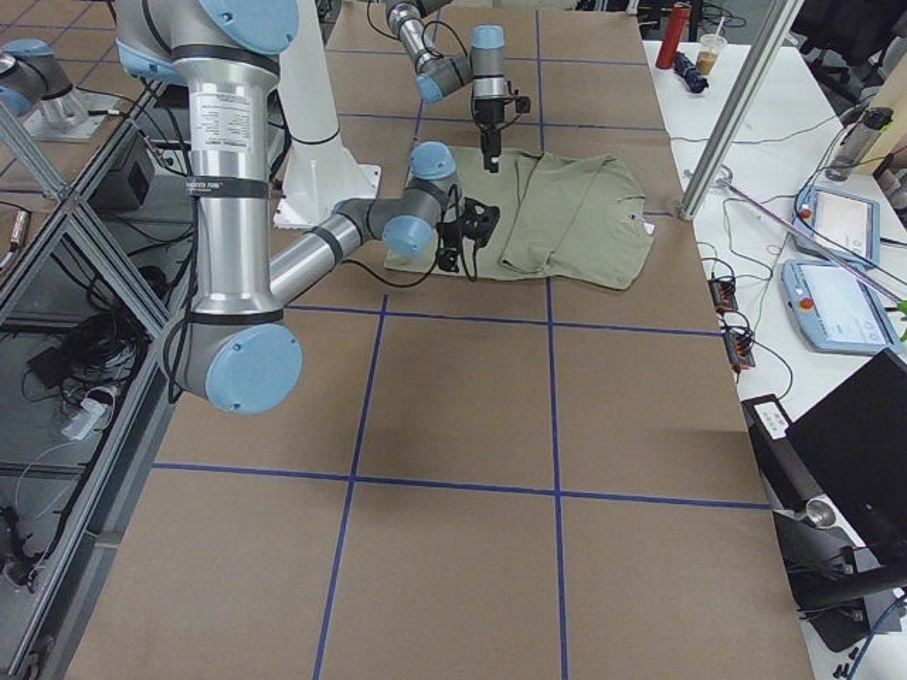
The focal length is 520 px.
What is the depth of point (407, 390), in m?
1.132
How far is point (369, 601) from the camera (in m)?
0.899
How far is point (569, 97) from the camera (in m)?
1.783
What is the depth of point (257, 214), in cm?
62.5
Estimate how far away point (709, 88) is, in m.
1.993
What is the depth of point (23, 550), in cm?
162.5
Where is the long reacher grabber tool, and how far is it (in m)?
(724, 182), 1.679 m
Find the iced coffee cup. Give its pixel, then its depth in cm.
(707, 51), 203.1 cm
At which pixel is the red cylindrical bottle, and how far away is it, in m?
(675, 31), 1.958 m
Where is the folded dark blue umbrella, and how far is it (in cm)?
(685, 67), 203.3 cm
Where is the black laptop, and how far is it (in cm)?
(843, 458), 89.6 cm
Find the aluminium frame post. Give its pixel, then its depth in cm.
(777, 24), 102.3 cm
